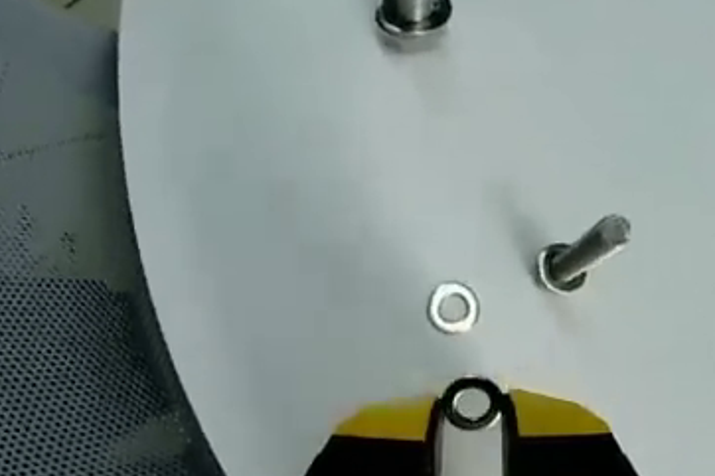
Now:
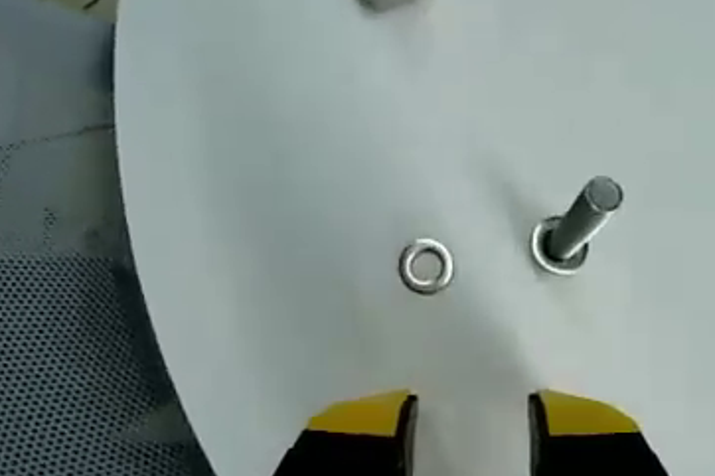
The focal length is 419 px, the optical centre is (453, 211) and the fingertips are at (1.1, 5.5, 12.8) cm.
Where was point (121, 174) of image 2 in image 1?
[127, 192]
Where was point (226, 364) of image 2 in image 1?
[238, 383]
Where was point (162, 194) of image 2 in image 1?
[174, 216]
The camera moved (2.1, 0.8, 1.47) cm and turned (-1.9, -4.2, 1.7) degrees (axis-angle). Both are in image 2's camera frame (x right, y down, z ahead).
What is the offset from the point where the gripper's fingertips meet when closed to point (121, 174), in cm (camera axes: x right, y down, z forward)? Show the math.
In image 1: (127, 192)
Lens distortion: too large to triangulate
Estimated depth: about 16.7 cm
Right of the camera: about -17.3 cm
Down from the camera: about -1.9 cm
From the fingertips = (right, down, depth) - fingertips = (-17.3, -1.9, 16.7) - (1.1, 5.5, 12.8) = (-18.4, -7.4, 3.9) cm
Between the fingers? no
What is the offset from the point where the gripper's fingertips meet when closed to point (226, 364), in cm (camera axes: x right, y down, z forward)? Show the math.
In image 1: (238, 383)
Lens distortion: too large to triangulate
Estimated depth: about 13.9 cm
Right of the camera: about -8.9 cm
Down from the camera: about 6.0 cm
From the fingertips = (right, down, depth) - fingertips = (-8.9, 6.0, 13.9) - (1.1, 5.5, 12.8) = (-10.0, 0.5, 1.1) cm
Between the fingers? no
